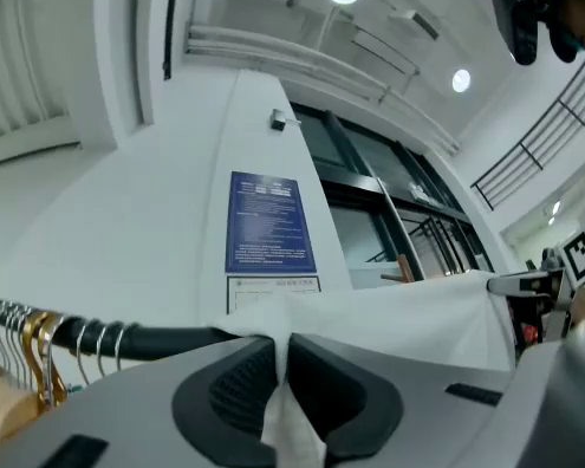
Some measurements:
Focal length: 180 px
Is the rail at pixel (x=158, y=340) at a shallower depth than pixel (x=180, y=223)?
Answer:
Yes
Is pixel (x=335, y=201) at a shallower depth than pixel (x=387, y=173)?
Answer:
Yes
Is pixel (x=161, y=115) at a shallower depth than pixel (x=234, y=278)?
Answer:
No
